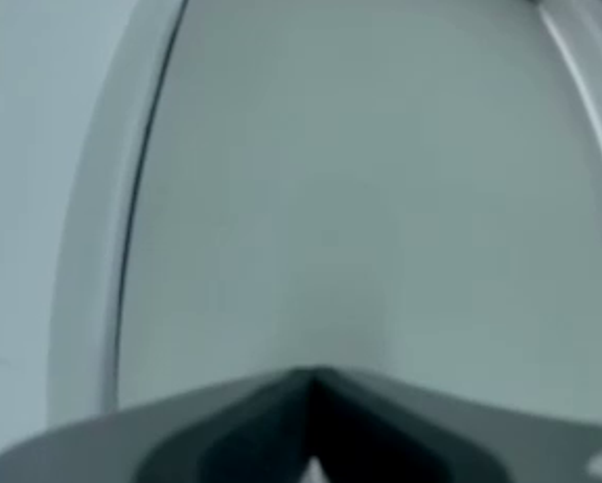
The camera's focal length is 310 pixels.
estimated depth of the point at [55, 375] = 31.4 cm
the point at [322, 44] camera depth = 67.4 cm
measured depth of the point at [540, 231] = 69.1 cm
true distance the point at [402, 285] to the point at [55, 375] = 55.3 cm
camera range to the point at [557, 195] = 74.2 cm
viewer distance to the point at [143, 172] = 51.8 cm
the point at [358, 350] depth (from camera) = 52.6 cm
